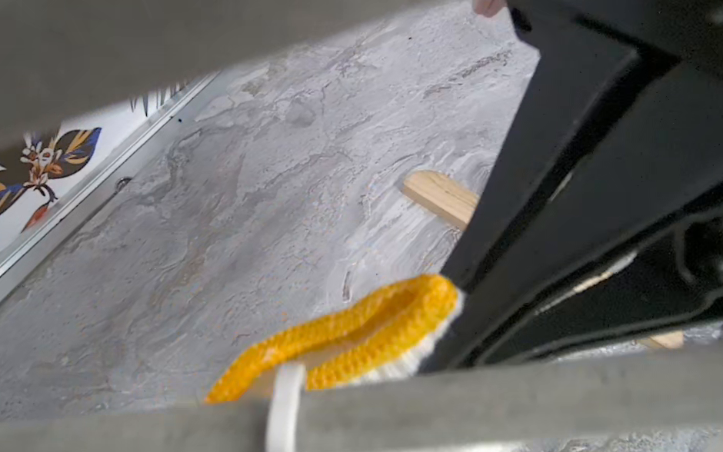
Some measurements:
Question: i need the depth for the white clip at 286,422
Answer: 8.1 cm.

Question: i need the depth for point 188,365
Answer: 34.8 cm.

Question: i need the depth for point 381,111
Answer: 50.1 cm.

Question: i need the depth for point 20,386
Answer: 33.1 cm.

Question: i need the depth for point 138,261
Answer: 39.1 cm.

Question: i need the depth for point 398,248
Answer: 41.2 cm.

